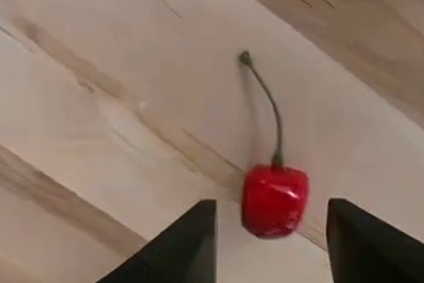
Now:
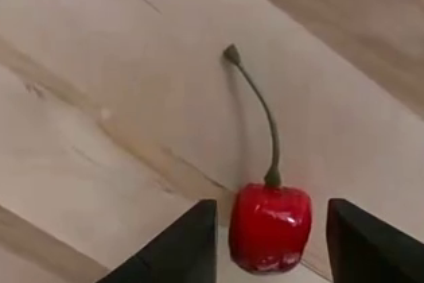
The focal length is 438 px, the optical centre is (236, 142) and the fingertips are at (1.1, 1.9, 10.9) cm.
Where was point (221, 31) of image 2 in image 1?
[236, 38]
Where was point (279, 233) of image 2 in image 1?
[281, 204]
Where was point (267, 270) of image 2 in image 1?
[270, 234]
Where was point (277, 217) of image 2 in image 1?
[279, 190]
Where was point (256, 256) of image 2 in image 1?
[262, 223]
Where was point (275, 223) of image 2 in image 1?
[278, 195]
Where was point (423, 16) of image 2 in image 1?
[402, 29]
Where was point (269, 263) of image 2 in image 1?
[273, 228]
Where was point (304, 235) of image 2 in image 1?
[302, 205]
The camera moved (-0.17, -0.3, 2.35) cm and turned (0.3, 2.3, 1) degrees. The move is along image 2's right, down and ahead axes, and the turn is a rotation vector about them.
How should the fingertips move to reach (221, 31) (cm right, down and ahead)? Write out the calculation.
Match in image 1: (236, 38)
Lens distortion: small
Without the rotation = (236, 38) rotated by (-0.3, -2.3, -1) degrees = (217, 40)
Shift in y = 40 - 31 = 9 px, too small to triangulate
Depth by eye ~ 9.8 cm
Right of the camera = (x - centre x) * depth / focal length = (221 - 236) * 9.8 / 438 = -0.3 cm
Down from the camera = (y - centre y) * depth / focal length = (31 - 142) * 9.8 / 438 = -2.5 cm
From the fingertips = (right, down, depth) - fingertips = (-0.3, -2.5, 9.8) - (1.1, 1.9, 10.9) = (-1.4, -4.4, -1.1) cm
Between the fingers? no
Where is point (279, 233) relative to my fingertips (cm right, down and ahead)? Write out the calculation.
Match in image 1: (281, 204)
Lens distortion: small
Without the rotation = (281, 204) rotated by (-0.3, -2.3, -1) degrees = (264, 205)
Shift in y = 205 - 233 = -28 px
Pixels from centre = 205 - 142 = 63 px
Depth = (focal length * move down - pixels from centre * move ahead) / shift = (438 * (-0.3) - 63 * 2.35) / (-28) = (-131.4 - 148.05) / (-28) = -279.45 / (-28) = 10.0 cm
Right of the camera = (x - centre x) * depth / focal length = (279 - 236) * 10.0 / 438 = 1.0 cm
Down from the camera = (y - centre y) * depth / focal length = (233 - 142) * 10.0 / 438 = 2.1 cm
From the fingertips = (right, down, depth) - fingertips = (1.0, 2.1, 10.0) - (1.1, 1.9, 10.9) = (-0.1, 0.2, -0.9) cm
Between the fingers? yes
